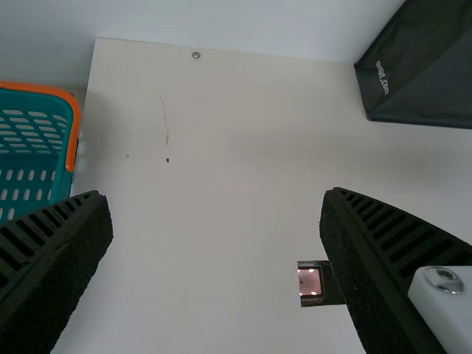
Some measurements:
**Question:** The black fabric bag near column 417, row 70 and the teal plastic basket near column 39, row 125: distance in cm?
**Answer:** 58.7cm

